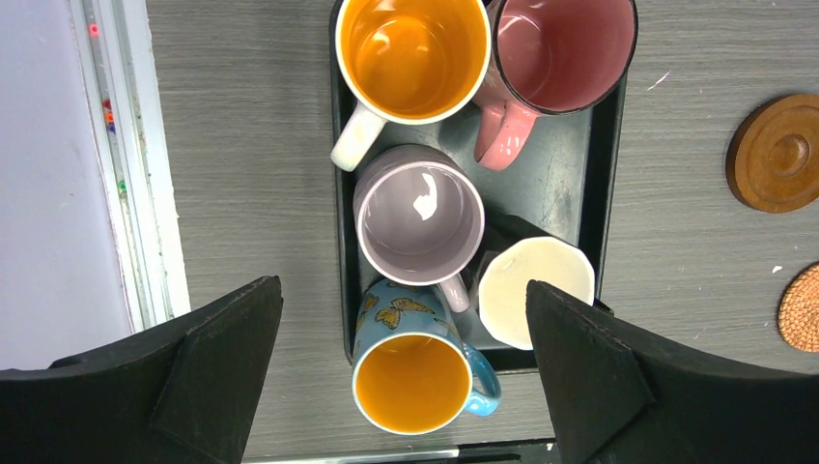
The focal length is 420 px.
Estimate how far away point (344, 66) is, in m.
0.23
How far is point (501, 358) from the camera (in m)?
0.42
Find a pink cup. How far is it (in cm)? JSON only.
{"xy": [564, 41], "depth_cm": 31.4}
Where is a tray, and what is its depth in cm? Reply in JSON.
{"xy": [552, 188], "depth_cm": 38.6}
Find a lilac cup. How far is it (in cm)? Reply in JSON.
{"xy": [416, 200], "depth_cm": 37.5}
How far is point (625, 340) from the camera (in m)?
0.09
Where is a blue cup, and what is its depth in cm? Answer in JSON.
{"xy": [416, 366], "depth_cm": 35.7}
